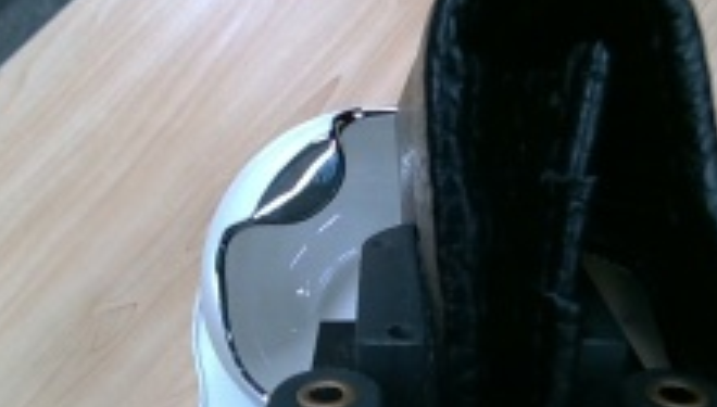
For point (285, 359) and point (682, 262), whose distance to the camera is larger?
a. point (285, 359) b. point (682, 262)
a.
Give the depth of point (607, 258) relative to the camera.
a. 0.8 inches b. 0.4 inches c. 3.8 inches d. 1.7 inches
c.
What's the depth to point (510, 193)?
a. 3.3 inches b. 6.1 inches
a.
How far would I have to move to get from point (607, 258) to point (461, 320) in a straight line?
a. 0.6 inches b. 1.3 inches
b.
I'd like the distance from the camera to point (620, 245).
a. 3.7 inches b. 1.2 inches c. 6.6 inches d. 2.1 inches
a.
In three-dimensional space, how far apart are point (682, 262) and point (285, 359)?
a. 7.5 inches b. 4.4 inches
a.
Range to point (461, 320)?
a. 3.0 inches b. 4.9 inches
a.
